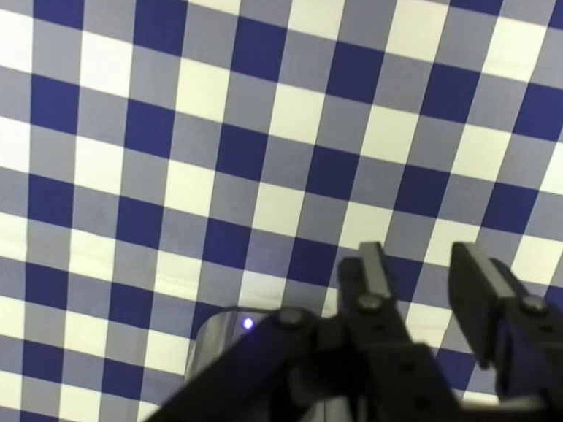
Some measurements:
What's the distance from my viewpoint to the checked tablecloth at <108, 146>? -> I'd say 47 centimetres.
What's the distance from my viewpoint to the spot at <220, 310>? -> I'd say 52 centimetres.
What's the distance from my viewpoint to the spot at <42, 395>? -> I'd say 57 centimetres.
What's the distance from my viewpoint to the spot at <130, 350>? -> I'd say 54 centimetres.
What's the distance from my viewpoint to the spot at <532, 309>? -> I'd say 12 centimetres.
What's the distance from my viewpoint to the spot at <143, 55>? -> I'd say 44 centimetres.
